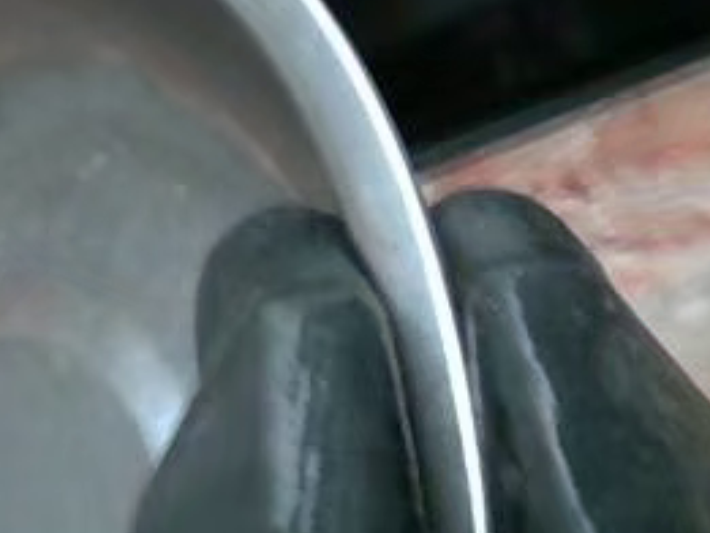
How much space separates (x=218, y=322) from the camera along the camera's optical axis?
0.251ft

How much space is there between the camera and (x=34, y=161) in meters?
0.15

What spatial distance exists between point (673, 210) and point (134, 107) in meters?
0.50

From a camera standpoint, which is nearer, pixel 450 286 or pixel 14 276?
pixel 450 286

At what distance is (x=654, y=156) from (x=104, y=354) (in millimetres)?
591

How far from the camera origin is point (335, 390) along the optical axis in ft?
0.21

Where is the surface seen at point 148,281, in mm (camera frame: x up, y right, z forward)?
(-2, -25, 133)

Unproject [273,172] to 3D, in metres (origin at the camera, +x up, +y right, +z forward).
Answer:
(0.010, -0.009, 0.116)

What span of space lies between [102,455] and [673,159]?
579mm

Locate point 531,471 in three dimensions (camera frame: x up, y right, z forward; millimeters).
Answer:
(-12, 10, 64)

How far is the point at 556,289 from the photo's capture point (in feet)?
0.24

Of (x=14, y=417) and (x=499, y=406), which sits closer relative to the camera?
(x=499, y=406)

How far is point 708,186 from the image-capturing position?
0.60 metres

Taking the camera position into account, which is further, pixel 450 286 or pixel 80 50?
pixel 80 50

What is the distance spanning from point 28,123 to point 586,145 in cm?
64.5

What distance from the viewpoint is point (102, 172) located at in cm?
13.9

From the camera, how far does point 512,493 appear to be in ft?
0.21

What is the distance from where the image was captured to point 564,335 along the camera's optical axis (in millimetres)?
69

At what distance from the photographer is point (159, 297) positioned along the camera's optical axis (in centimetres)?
13.1
